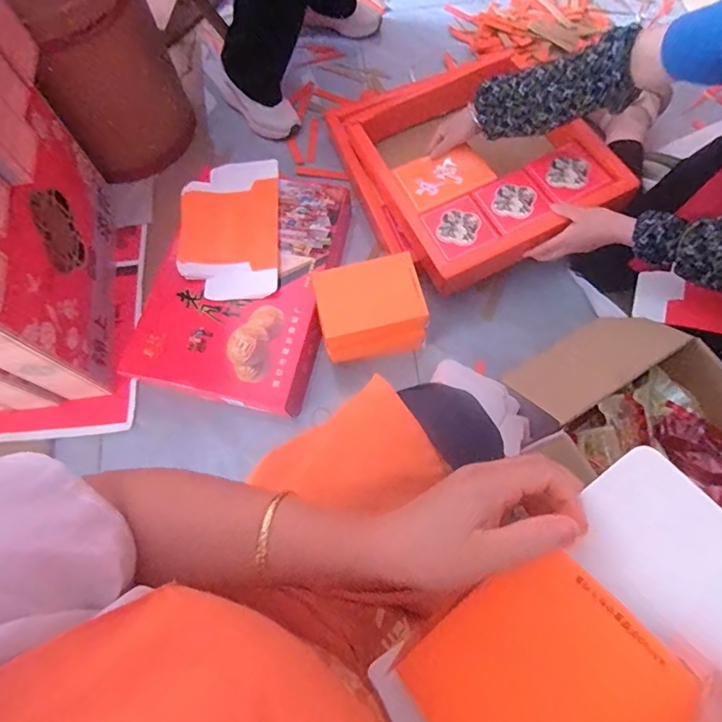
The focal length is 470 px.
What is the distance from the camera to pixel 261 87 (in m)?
1.02

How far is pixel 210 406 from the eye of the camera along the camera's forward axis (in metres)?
0.91

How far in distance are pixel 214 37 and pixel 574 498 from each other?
4.322 feet

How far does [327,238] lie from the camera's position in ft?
2.92

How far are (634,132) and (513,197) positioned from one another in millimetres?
349

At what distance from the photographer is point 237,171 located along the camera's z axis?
0.94 metres

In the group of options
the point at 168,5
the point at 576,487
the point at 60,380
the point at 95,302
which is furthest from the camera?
the point at 168,5

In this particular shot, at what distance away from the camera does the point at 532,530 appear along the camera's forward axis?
0.907 feet

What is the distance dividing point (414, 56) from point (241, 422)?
91.6cm

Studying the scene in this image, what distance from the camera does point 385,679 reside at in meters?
0.39

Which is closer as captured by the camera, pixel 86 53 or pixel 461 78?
pixel 86 53

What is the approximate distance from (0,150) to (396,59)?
0.85 metres

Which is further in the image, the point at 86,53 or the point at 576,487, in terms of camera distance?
the point at 86,53

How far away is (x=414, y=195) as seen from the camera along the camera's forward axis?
2.834ft

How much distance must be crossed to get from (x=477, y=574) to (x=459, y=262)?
60.5 cm

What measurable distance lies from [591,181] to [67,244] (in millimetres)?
902

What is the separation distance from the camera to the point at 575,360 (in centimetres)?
68.1

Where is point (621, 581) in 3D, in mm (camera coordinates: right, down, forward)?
(168, 142, 306)

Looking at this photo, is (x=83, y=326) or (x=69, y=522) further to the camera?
(x=83, y=326)

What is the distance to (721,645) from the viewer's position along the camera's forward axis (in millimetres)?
273

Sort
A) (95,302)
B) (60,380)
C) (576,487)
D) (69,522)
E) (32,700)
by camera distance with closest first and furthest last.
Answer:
(32,700) < (69,522) < (576,487) < (60,380) < (95,302)

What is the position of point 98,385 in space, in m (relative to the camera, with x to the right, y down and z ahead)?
(-0.477, 0.045, 0.862)

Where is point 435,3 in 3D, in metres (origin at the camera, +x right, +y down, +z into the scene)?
(0.185, -0.885, 1.173)
